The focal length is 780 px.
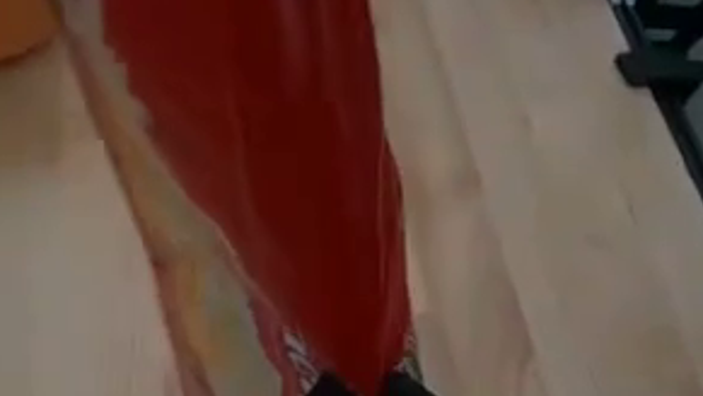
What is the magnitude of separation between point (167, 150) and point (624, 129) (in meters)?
0.441

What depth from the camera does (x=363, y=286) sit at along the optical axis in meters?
0.104

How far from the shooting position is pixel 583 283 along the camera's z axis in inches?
17.05

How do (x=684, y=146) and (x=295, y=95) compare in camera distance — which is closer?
(x=295, y=95)

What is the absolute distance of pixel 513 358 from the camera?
39.2cm

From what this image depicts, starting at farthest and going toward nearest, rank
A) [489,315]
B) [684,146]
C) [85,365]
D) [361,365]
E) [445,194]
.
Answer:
[684,146], [445,194], [489,315], [85,365], [361,365]

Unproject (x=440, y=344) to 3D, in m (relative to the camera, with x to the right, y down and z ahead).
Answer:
(0.044, 0.072, 0.384)

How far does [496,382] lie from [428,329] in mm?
42

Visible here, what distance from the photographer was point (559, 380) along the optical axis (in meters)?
0.391

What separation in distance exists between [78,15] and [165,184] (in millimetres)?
32

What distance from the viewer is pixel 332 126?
0.103 meters

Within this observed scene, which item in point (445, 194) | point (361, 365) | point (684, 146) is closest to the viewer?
point (361, 365)

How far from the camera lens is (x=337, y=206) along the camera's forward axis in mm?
104

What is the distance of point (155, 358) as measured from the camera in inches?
13.30

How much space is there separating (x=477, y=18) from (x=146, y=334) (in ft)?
1.050

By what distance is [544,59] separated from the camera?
53.7 centimetres

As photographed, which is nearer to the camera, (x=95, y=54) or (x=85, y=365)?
(x=95, y=54)

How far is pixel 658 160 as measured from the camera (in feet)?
1.674

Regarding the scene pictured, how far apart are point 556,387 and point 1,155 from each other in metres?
0.297

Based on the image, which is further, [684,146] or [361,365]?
[684,146]

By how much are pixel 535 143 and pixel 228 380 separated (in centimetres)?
36.9

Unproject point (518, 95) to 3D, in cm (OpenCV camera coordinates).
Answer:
(10.4, -6.4, 50.8)

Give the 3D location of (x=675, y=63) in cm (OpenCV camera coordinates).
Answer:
(22.2, -9.1, 56.2)
